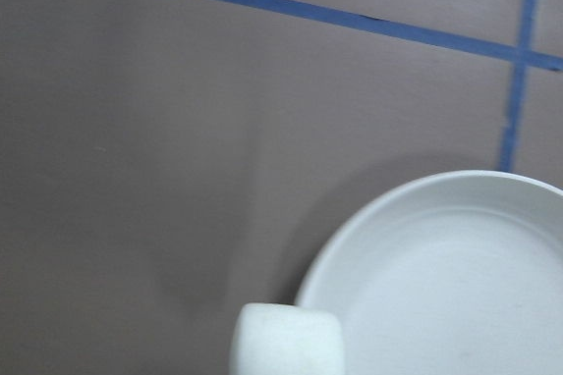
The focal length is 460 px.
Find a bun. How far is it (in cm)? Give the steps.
Pixel: (289, 360)
Edge pixels: (230, 358), (344, 358)
Apparent span = 344 - 230 = 114 px
True span ≈ 3.5 cm
Distance = focal length · true span / apparent span = 460 · 3.5 / 114 = 14.1 cm
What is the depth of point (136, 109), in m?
0.27
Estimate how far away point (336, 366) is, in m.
0.14
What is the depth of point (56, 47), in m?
0.28
